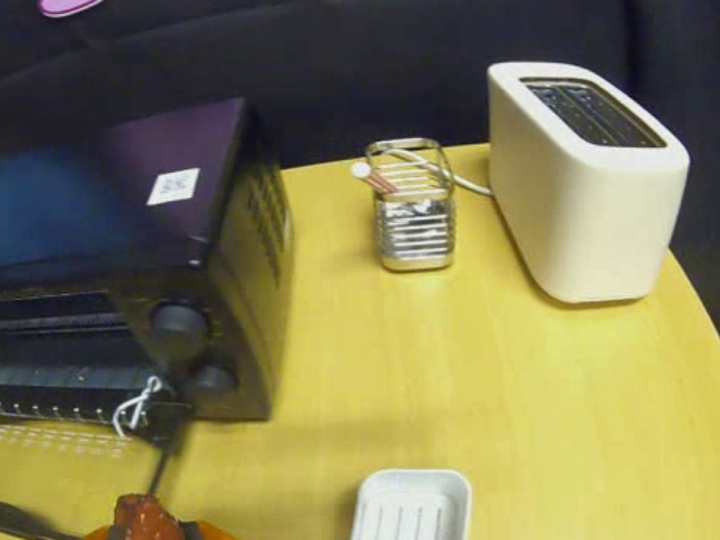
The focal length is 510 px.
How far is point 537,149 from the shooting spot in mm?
400

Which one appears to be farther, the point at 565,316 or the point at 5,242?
the point at 565,316

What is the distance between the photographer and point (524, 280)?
47.1cm

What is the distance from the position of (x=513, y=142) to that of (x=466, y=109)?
34.4cm

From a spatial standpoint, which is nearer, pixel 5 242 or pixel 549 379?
pixel 5 242

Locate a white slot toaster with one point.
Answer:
(585, 181)

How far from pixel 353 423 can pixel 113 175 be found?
280 millimetres

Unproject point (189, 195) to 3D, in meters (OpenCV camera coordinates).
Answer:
(-0.105, -0.055, 0.309)

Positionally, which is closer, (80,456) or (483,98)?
(80,456)

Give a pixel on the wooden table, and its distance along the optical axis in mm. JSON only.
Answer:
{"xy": [541, 429], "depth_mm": 352}

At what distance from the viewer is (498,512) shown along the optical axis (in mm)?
305

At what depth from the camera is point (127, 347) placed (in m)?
0.42

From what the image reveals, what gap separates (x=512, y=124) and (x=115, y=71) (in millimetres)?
555

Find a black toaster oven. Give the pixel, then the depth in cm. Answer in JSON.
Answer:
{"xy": [134, 272], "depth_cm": 26.1}

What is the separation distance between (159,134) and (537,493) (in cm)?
42.5

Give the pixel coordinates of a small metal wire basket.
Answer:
(411, 206)

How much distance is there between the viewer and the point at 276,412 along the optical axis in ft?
1.25

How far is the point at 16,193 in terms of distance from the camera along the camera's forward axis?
362 millimetres

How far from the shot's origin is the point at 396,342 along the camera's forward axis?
0.43 meters

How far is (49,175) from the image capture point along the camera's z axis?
37.7 cm

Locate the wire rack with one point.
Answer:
(50,408)

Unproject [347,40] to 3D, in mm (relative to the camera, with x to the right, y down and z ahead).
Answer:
(14, -369, 671)
